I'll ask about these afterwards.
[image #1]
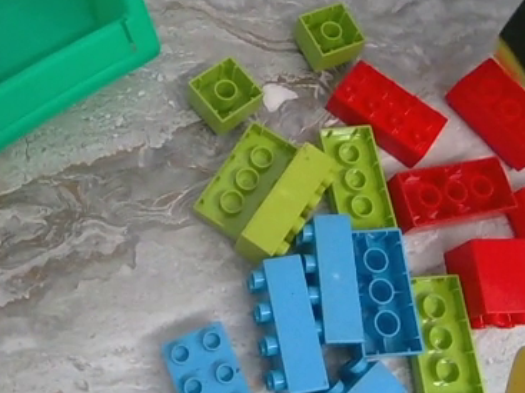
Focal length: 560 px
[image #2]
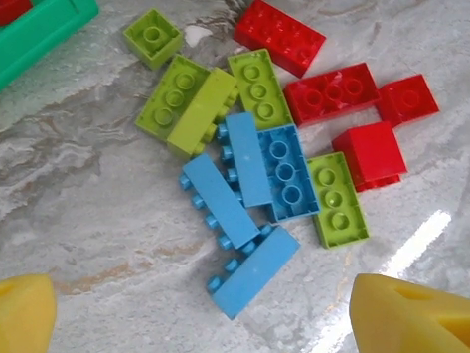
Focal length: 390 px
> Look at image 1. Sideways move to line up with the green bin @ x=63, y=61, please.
I'd say 0.085m to the left.
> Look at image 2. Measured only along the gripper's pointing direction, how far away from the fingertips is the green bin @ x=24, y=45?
0.201m ahead.
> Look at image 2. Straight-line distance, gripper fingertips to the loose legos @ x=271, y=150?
0.193m.
